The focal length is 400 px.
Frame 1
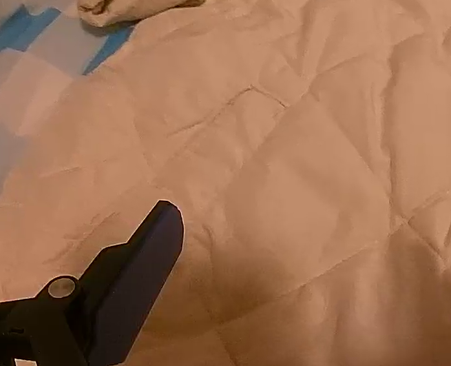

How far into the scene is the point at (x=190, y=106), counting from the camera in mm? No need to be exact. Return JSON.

{"result_mm": 211}

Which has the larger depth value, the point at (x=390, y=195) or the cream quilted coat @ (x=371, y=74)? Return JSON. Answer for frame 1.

{"result": "cream quilted coat @ (x=371, y=74)"}

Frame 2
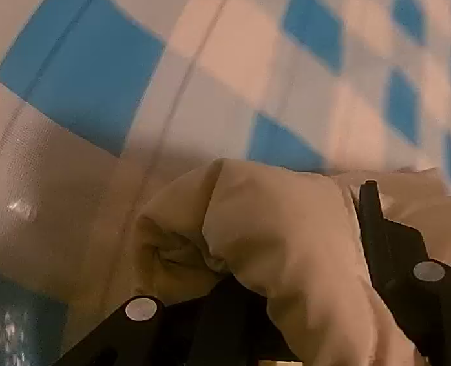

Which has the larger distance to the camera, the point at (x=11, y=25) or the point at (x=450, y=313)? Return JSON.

{"result": "point at (x=11, y=25)"}

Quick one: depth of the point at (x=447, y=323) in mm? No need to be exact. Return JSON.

{"result_mm": 65}

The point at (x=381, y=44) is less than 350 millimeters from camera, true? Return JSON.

{"result": true}

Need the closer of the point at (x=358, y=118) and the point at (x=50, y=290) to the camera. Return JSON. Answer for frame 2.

{"result": "point at (x=50, y=290)"}

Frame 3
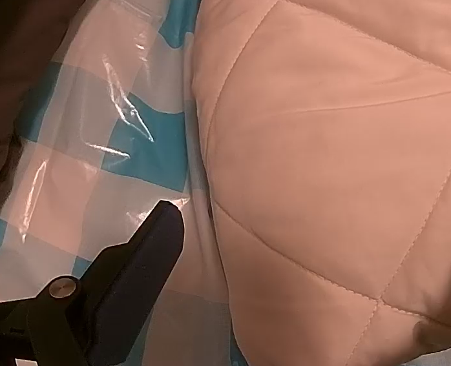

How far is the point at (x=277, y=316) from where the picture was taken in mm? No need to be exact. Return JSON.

{"result_mm": 137}

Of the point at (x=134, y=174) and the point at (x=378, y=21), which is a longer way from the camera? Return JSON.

{"result": "point at (x=134, y=174)"}

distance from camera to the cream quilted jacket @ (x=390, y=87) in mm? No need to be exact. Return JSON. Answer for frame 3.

{"result_mm": 136}

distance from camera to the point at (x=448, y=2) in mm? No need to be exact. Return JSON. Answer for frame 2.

{"result_mm": 365}

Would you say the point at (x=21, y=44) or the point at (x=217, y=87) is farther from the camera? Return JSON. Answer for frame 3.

{"result": "point at (x=21, y=44)"}

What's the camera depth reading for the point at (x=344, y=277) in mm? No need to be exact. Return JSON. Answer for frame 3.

{"result_mm": 124}

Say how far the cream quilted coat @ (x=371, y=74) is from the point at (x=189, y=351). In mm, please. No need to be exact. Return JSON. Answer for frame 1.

{"result_mm": 162}

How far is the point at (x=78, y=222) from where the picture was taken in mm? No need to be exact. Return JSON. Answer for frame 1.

{"result_mm": 185}

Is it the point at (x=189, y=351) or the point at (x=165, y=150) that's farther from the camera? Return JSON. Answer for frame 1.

{"result": "point at (x=165, y=150)"}

